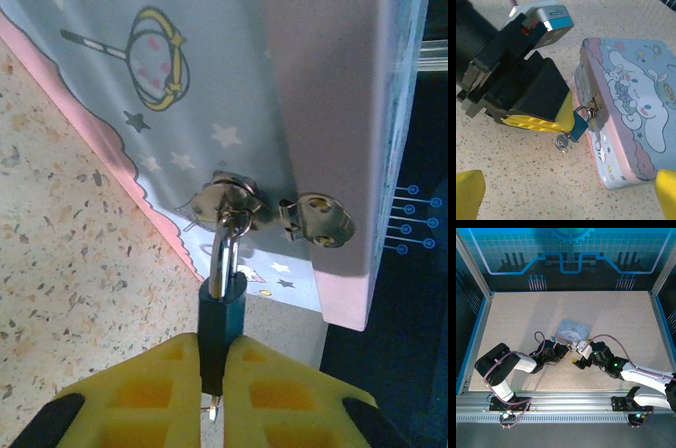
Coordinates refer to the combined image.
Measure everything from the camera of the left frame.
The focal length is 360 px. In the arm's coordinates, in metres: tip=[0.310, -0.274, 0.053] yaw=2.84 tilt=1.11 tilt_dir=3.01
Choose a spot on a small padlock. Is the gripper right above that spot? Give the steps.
Small padlock: pixel (222, 313)
Going straight down, the gripper lands at: (87, 313)
Gap right in the picture ~ -0.004 m
Gap up in the picture ~ 0.016 m
Picture right, in the arm's axes = (cos(yaw), sin(yaw)) = (cos(2.84), sin(2.84)) = (-0.955, 0.297)
Picture up, in the arm's axes = (-sin(yaw), cos(yaw)) = (-0.297, -0.955)
Move = gap right * picture right + gap up * picture up = -0.004 * (-0.955, 0.297) + 0.016 * (-0.297, -0.955) = (-0.001, -0.016) m
Goal = tip + move = (0.310, -0.274) + (-0.001, -0.016) = (0.309, -0.290) m
Length of the move = sqrt((-0.001)**2 + (-0.016)**2) = 0.016 m
Lined up (within 0.02 m)? 0.016 < 0.02, so yes
